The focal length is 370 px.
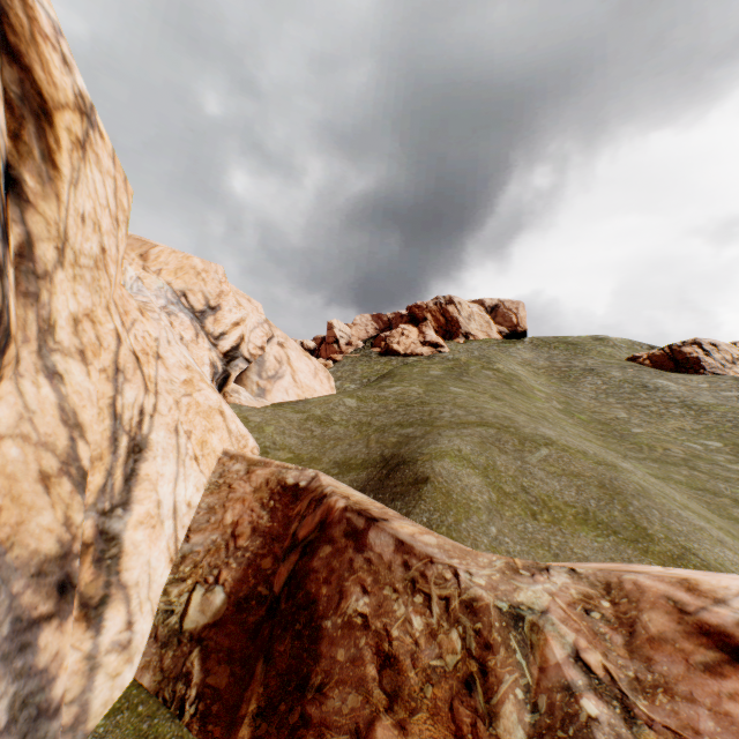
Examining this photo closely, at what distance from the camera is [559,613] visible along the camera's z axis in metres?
4.53

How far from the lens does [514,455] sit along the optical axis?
1095cm

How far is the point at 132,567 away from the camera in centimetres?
630

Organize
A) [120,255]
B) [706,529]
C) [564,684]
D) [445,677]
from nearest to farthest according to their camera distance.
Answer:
[564,684] < [445,677] < [120,255] < [706,529]

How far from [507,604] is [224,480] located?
7399 millimetres

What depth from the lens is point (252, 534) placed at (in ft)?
25.4

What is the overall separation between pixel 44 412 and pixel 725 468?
80.0ft

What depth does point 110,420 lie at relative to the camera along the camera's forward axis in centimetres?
639

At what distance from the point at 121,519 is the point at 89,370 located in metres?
2.78

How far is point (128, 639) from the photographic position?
5820 mm

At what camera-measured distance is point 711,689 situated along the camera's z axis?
3510 millimetres

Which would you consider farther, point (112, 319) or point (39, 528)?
point (112, 319)

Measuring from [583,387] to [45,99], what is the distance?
40591 mm

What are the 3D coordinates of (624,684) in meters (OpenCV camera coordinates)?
(2.62, 3.24, 3.80)

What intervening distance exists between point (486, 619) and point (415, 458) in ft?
19.9

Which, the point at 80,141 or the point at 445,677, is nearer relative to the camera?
the point at 445,677

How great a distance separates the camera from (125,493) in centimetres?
669

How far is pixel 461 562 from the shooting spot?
17.3ft

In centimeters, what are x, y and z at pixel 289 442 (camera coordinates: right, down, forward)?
(-312, 285, 1438)

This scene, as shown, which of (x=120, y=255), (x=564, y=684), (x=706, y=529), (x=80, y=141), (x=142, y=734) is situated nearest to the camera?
(x=564, y=684)

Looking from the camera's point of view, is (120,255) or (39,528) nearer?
(39,528)

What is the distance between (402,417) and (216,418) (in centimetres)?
774

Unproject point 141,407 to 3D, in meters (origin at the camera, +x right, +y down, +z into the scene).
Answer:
(-4.64, 0.76, 7.52)
